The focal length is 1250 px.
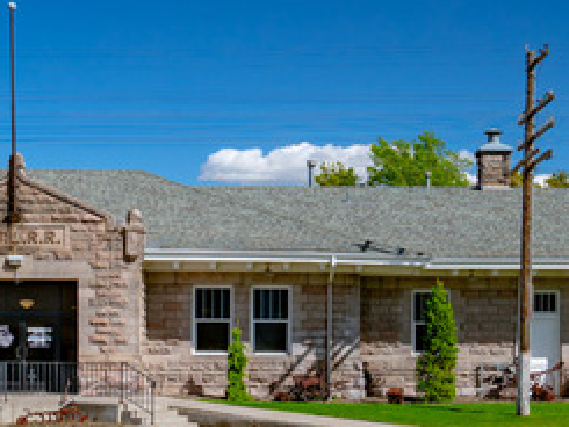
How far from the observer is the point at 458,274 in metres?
29.8

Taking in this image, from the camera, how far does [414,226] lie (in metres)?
32.8

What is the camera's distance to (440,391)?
27.8 meters

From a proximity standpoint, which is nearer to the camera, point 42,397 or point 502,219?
point 42,397

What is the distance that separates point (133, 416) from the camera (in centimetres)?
2384

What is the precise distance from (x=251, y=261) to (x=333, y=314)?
95.5 inches

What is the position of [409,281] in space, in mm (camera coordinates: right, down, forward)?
(3005, 1628, 29890)

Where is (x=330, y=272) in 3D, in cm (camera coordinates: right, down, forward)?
(106, 132, 2821)

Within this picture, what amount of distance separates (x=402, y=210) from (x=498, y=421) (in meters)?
11.9

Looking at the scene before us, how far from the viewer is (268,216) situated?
31.0 m

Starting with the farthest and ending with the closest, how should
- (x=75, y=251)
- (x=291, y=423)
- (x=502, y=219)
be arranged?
1. (x=502, y=219)
2. (x=75, y=251)
3. (x=291, y=423)

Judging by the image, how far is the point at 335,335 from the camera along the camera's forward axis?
1127 inches

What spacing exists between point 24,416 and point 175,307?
5.88 meters

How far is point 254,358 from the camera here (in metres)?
28.6

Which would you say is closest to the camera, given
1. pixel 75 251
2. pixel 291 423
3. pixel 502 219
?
pixel 291 423

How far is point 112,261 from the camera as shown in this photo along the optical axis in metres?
27.2

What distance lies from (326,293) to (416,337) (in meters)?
2.80

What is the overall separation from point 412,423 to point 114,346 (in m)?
7.37

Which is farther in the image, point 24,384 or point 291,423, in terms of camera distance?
point 24,384

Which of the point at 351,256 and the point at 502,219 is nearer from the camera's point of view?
the point at 351,256

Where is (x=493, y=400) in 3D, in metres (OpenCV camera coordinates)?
(4.90, 4.36, 29.36)

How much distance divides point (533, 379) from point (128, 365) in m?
9.59

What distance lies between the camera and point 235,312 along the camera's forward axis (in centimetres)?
2856
